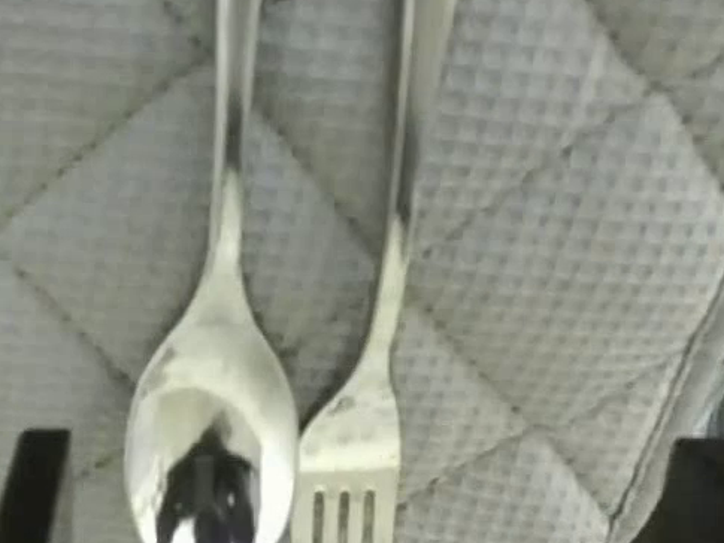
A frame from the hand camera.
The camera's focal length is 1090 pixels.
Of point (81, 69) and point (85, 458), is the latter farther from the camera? yep
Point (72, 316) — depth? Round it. ~20 cm
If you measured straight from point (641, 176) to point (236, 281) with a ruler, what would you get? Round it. ~7 cm
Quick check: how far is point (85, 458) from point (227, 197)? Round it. ~7 cm
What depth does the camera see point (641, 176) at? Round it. ~20 cm
